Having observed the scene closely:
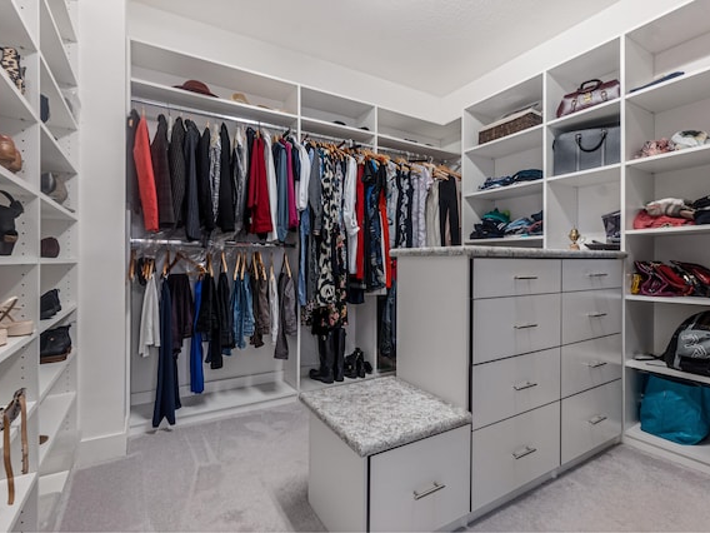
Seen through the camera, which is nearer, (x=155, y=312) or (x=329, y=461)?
(x=329, y=461)

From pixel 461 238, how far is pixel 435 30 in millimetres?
1654

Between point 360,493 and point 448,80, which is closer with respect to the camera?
point 360,493

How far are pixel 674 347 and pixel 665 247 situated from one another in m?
0.67

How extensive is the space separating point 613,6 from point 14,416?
381 centimetres

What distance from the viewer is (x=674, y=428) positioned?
193 centimetres

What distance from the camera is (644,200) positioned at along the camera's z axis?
2219 mm

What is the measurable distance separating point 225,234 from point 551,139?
237cm

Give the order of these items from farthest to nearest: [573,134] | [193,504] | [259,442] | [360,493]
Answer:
[573,134] > [259,442] > [193,504] > [360,493]

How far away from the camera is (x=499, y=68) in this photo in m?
3.23

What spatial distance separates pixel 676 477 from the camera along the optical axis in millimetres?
1715

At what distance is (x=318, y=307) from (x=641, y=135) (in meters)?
2.29

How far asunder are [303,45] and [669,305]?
316cm

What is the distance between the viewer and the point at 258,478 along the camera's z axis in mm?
1628

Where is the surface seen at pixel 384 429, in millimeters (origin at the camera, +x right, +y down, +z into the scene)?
(92, 524, 1149)

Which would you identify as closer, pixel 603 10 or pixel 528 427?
pixel 528 427

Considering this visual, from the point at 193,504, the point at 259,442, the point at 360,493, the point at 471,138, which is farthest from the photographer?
the point at 471,138

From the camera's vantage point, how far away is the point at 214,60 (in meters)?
2.37

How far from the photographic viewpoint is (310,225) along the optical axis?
8.24 feet

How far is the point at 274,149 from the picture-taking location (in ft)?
7.90

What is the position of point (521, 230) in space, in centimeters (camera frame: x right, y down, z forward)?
(131, -28, 287)

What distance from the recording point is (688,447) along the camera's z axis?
1.86 metres

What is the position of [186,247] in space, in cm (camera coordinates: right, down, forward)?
(-117, -13, 243)
